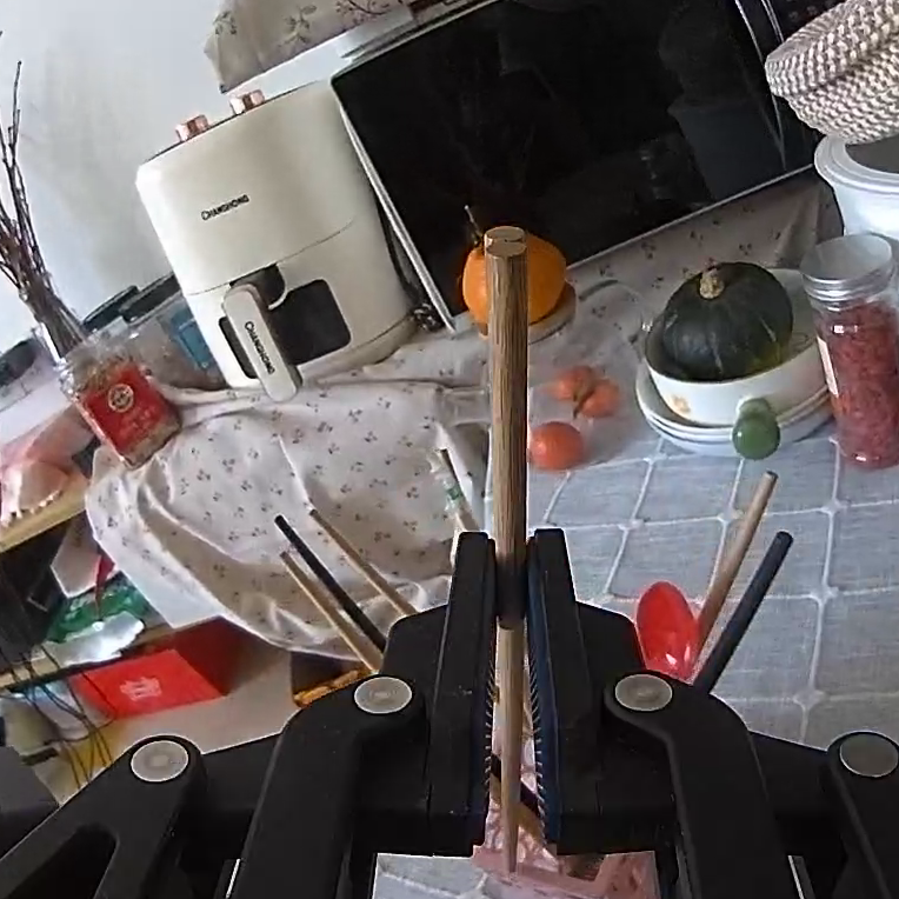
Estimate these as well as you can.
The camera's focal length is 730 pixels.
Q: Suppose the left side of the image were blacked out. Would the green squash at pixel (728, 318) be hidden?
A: no
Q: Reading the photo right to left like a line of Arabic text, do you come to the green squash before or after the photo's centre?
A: before
